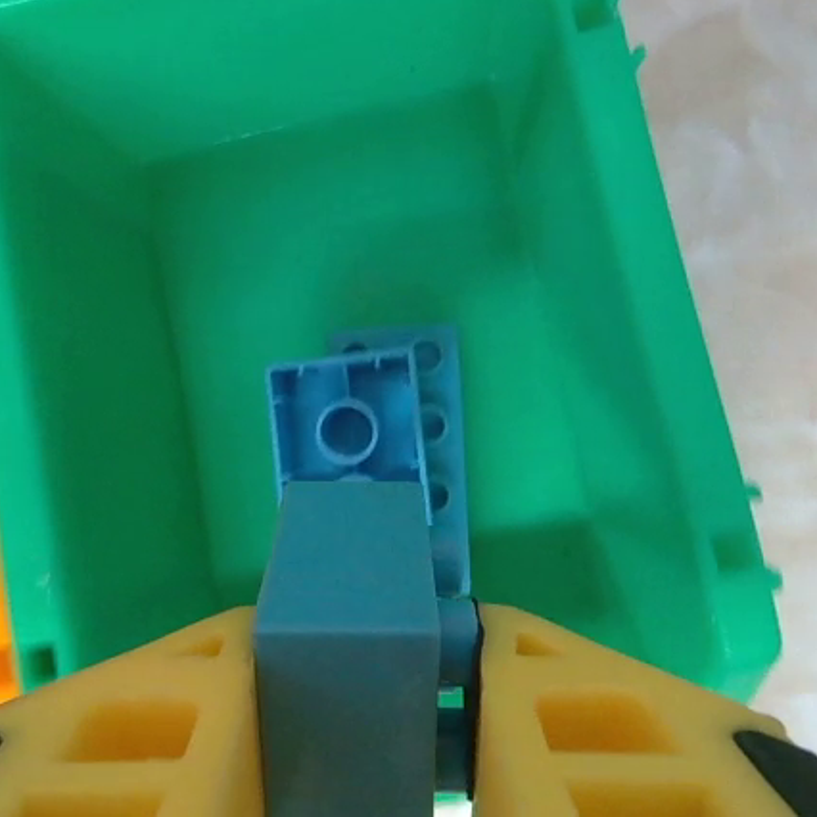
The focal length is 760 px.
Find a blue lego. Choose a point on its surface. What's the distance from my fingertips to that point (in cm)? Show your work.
Where the fingertips would meet: pixel (369, 649), depth ≈ 9.3 cm
Blue lego: pixel (346, 413), depth ≈ 15.9 cm
Forward = object depth - fingertip depth = 15.9 - 9.3 = 6.6 cm
Right of the fingertips ≈ -0.5 cm
Down from the fingertips ≈ -2.5 cm
Total distance = √(forward² + right² + down²) = √(6.6² + (-0.5)² + (-2.5)²) = 7.1 cm
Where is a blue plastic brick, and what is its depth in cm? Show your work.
Position in the image: (346, 626)
Edges: (256, 649), (438, 649)
Size in the image = 438 - 256 = 182 px
True size ≈ 1.7 cm
Depth = focal length · true size / size in the image = 760 · 1.7 / 182 = 7.1 cm
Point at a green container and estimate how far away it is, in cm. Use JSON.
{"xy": [256, 127], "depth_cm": 20.3}
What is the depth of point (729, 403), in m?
0.191
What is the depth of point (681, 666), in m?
0.136
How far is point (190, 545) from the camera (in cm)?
18.7
